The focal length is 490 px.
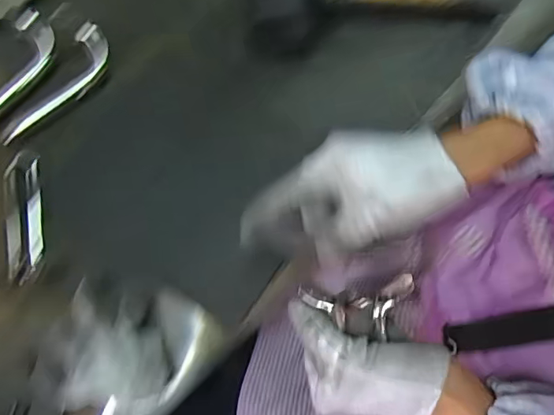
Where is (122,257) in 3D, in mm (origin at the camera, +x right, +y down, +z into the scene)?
(-133, 43, 424)

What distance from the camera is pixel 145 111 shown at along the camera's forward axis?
0.45 meters

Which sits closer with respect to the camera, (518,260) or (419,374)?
(419,374)

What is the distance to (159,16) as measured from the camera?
497 millimetres

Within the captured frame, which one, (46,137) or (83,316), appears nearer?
(83,316)

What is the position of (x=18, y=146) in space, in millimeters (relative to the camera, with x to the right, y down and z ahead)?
(-229, -54, 435)

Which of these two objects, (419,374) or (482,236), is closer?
(419,374)

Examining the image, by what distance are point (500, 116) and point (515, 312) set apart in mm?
142

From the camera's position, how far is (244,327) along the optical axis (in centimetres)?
41.6

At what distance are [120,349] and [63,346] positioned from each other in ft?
0.13

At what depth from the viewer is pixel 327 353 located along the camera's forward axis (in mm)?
298

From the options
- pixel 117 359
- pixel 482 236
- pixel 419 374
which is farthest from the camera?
pixel 482 236

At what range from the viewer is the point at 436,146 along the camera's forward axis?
0.30 metres

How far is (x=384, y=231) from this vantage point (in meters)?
0.29

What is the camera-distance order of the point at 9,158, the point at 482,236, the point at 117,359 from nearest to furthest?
1. the point at 117,359
2. the point at 482,236
3. the point at 9,158

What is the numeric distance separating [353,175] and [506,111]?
0.11 m

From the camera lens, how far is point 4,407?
1.229 feet

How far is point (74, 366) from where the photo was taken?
33.6cm

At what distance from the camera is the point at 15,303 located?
0.41 metres

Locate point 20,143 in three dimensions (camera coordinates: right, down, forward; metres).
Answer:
(-0.228, -0.057, 0.435)

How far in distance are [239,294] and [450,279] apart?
172 millimetres

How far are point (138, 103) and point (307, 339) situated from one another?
0.27 meters

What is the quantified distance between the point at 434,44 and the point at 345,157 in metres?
0.24
